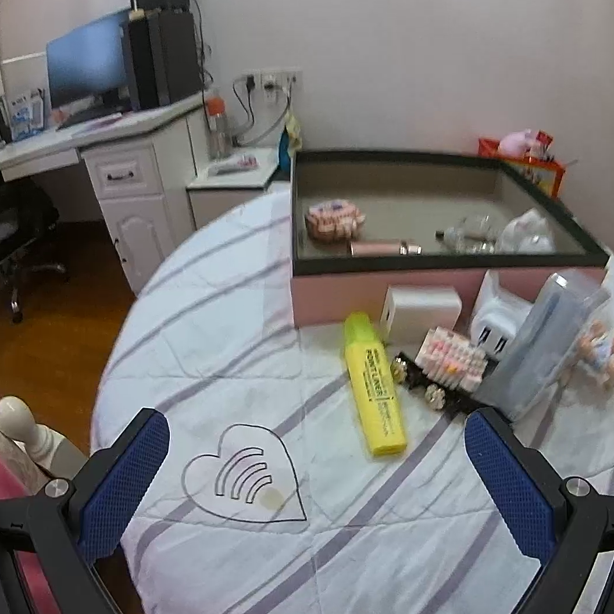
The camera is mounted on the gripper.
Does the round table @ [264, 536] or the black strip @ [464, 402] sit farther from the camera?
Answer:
black strip
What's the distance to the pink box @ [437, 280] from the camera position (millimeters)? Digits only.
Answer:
241
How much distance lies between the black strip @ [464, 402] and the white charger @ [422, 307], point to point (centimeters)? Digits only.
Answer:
7
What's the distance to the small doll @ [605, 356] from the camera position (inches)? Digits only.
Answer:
7
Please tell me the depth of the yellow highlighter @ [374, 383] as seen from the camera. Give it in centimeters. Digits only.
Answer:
21
